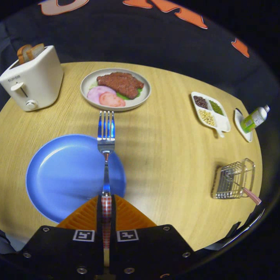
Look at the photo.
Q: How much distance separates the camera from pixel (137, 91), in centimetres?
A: About 32.5cm
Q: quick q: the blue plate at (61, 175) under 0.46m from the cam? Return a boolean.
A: True
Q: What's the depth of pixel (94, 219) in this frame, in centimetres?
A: About 8.0cm
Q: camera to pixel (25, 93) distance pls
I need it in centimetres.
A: About 19.0cm
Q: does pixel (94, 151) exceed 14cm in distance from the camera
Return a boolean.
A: True
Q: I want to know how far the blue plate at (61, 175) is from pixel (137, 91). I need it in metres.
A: About 0.297m
